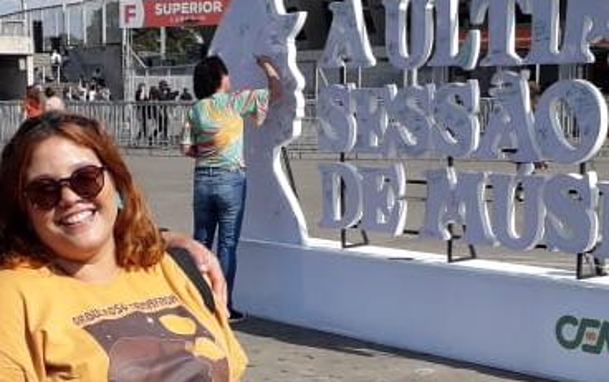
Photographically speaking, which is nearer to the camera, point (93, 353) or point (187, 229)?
point (93, 353)

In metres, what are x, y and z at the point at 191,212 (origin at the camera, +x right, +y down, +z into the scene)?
(-1.56, 0.29, 14.80)

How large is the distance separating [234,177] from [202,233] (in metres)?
0.53

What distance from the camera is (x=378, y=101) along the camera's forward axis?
7908mm

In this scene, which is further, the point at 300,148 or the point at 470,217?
the point at 300,148

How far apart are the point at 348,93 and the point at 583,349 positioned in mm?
2563

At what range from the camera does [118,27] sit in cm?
4758

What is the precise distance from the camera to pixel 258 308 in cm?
868

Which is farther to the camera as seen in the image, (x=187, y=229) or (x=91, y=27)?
(x=91, y=27)

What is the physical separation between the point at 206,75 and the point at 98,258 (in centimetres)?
575

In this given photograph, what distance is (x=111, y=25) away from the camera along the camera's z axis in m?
47.9

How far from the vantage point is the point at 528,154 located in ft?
23.1

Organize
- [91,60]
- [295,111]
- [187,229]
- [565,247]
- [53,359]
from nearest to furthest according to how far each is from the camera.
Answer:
[53,359], [565,247], [295,111], [187,229], [91,60]

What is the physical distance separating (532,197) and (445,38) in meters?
1.36

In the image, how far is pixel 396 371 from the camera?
7.03 metres

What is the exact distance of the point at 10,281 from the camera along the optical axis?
208cm

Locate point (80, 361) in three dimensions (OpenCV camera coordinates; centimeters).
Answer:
(-44, 33, 206)

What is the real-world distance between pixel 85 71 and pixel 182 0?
538 centimetres

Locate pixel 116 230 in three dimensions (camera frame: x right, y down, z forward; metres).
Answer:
(-0.41, 0.09, 2.34)

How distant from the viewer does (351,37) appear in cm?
810

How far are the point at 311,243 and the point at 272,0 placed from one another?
6.17 feet

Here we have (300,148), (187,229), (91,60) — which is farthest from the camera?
(91,60)

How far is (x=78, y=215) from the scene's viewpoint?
7.18 ft
